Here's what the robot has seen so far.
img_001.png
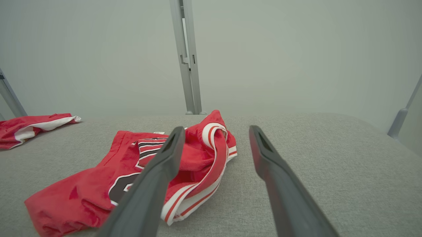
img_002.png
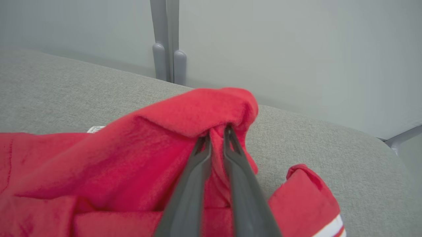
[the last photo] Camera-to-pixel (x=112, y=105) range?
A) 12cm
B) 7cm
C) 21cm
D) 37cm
C
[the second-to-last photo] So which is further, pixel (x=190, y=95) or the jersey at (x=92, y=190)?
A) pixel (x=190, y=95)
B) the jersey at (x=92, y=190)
A
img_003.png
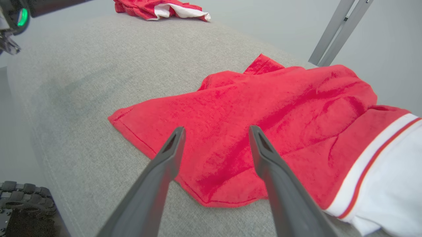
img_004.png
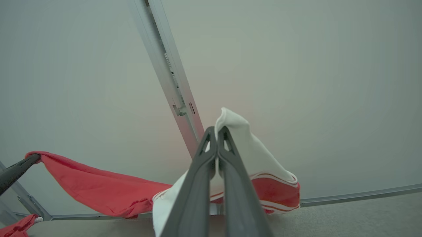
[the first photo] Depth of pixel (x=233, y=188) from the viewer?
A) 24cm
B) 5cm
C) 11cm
A
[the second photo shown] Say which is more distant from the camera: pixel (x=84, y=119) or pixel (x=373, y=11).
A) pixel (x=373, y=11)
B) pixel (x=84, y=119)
A
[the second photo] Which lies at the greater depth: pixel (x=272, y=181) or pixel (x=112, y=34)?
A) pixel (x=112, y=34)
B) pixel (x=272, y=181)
A
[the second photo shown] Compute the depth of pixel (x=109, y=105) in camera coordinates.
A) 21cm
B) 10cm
A
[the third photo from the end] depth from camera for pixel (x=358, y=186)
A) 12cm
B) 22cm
B
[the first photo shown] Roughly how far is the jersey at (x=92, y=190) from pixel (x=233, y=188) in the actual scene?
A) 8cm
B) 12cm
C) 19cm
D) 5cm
C
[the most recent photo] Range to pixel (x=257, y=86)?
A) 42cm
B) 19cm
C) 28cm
A
